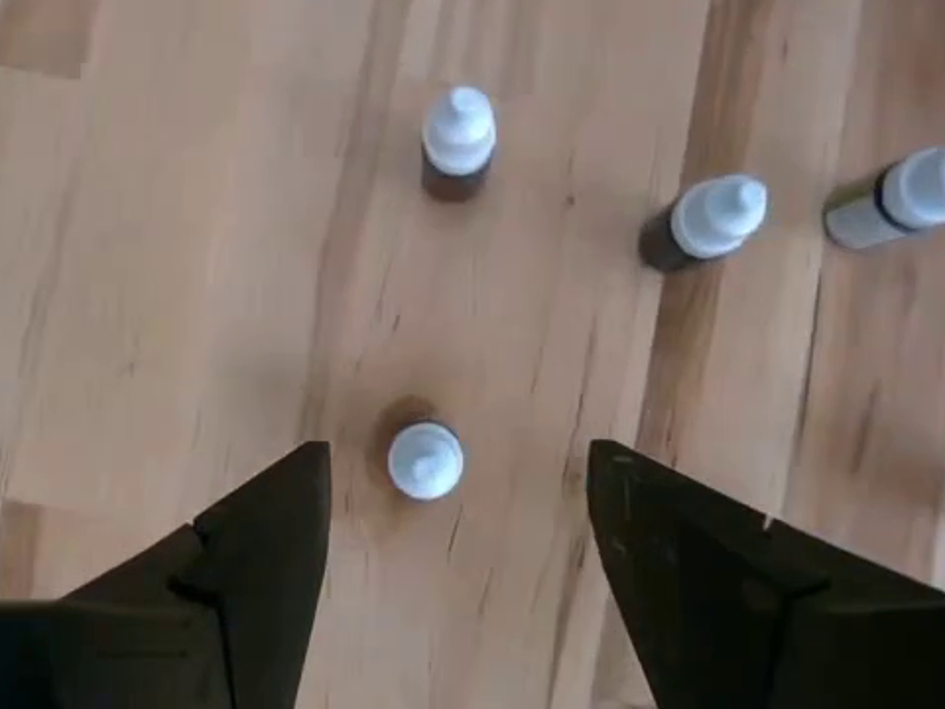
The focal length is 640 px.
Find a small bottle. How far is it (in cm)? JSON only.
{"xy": [944, 178], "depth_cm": 14.9}
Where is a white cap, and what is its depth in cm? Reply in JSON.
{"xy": [424, 455], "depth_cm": 15.2}
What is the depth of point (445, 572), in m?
0.19
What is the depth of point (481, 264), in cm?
18.8
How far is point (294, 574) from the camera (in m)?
0.08
